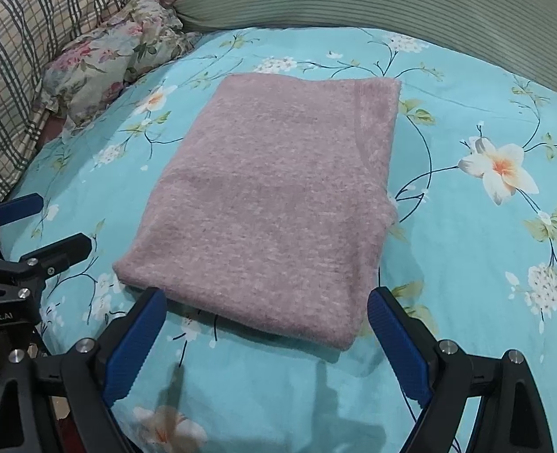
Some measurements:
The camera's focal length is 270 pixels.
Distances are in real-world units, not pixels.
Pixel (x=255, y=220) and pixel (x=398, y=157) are 7.0 inches apart.
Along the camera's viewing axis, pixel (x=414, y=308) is 7.2 inches out.
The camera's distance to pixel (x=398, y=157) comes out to 10.9 inches.
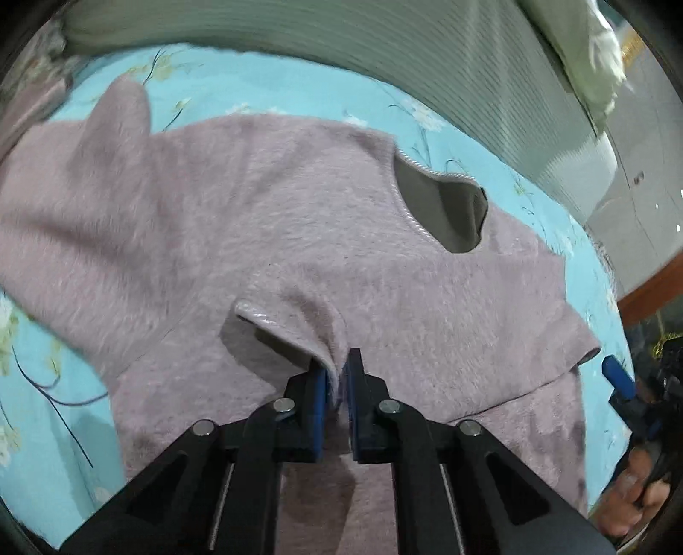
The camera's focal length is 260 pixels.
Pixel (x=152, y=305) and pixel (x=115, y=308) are 0.8 inches apart.
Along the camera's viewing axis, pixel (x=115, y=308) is 3.8 inches out.
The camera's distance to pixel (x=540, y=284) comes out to 10.0 inches.
